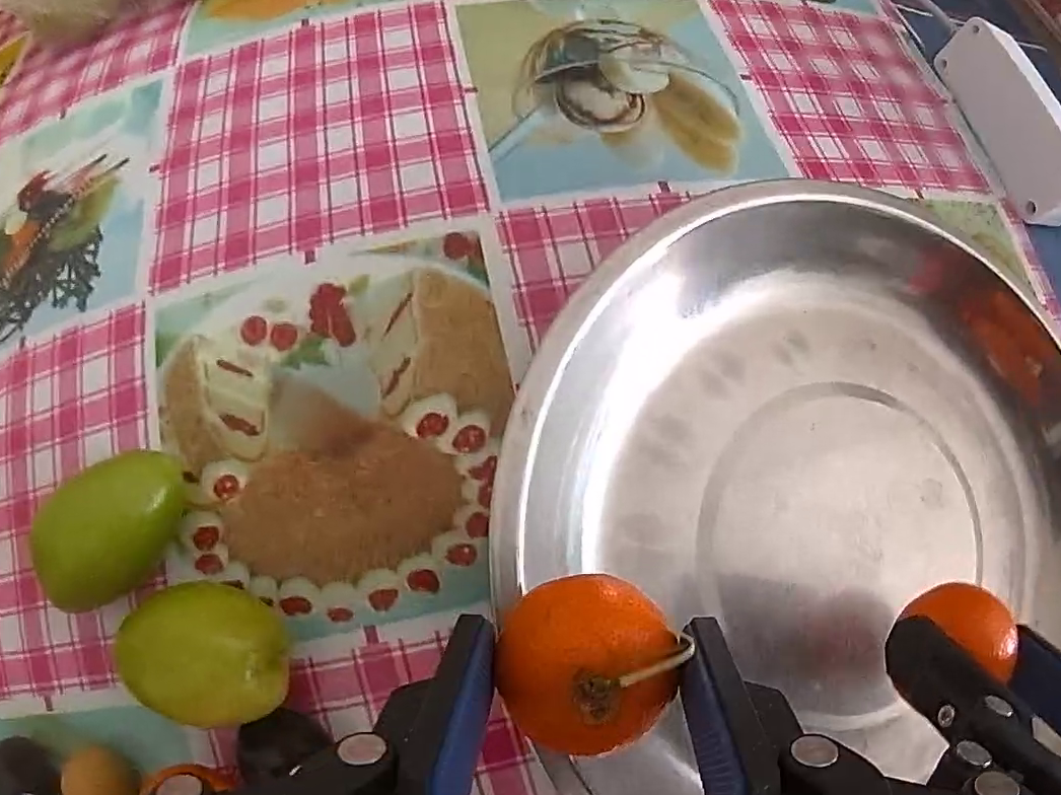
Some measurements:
1. Passing an item from the spot of the fruit located at (103, 530) to the spot of the orange located at (577, 635), which image direction does it move: right or left?
right
2. Which side of the fruit located at (103, 530) would you tap to send it toward the middle of the picture, right or left?
left
